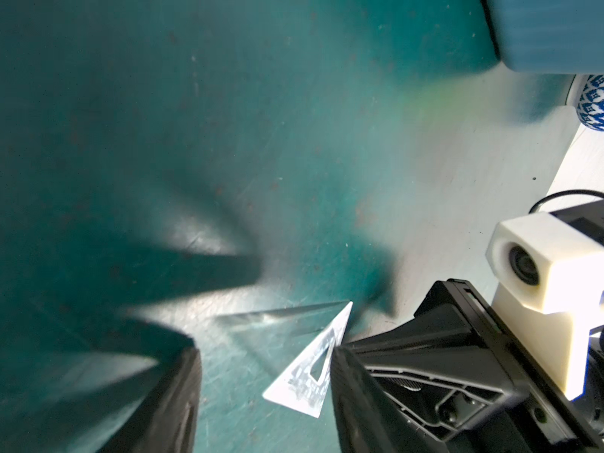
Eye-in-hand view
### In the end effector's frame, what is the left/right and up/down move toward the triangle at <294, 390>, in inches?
Shift 0.6 inches right and 2.4 inches down.

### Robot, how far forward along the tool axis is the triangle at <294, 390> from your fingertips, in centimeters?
2.8 centimeters or so.

